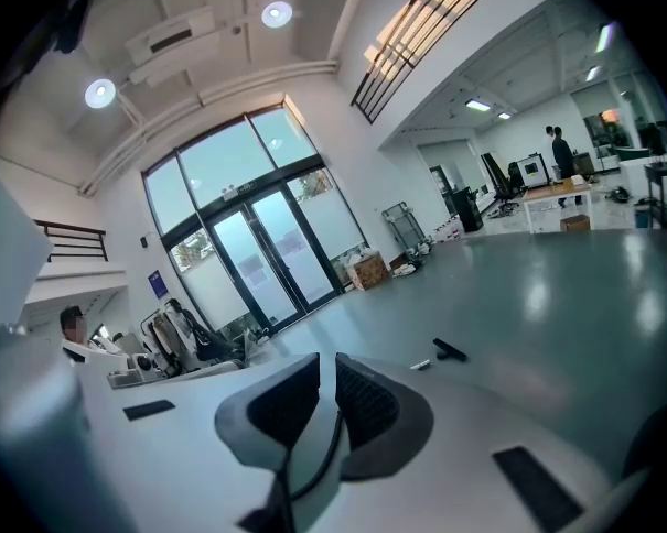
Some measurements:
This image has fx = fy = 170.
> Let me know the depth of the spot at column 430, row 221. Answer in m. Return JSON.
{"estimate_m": 3.51}
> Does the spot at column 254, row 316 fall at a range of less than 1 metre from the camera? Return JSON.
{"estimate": false}
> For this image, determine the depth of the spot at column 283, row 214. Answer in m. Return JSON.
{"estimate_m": 2.97}
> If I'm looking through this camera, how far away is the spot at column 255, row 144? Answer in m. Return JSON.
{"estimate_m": 2.76}
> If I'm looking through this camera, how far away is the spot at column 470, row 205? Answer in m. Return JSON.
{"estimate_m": 3.26}
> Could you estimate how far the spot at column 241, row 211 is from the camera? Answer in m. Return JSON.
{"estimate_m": 2.75}
